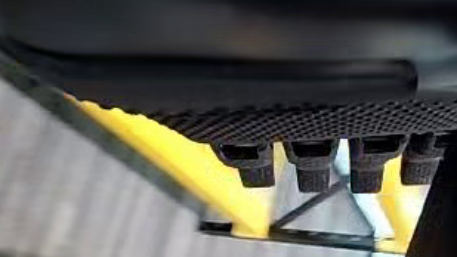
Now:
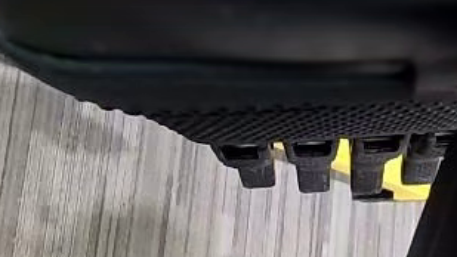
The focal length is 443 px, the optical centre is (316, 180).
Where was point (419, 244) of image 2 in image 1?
on the gripper
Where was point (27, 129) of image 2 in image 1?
out of view
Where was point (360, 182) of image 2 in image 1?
on the gripper
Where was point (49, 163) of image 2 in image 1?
out of view
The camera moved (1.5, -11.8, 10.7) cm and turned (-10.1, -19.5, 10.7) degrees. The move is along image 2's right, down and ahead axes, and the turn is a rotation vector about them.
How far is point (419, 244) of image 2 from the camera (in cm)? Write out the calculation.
Same point in image 1: it moves with the camera, so can't triangulate
Estimated depth ~ 7.4 cm
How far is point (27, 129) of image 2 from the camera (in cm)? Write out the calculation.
Same point in image 1: out of view, so can't triangulate
Estimated depth ~ 57.4 cm
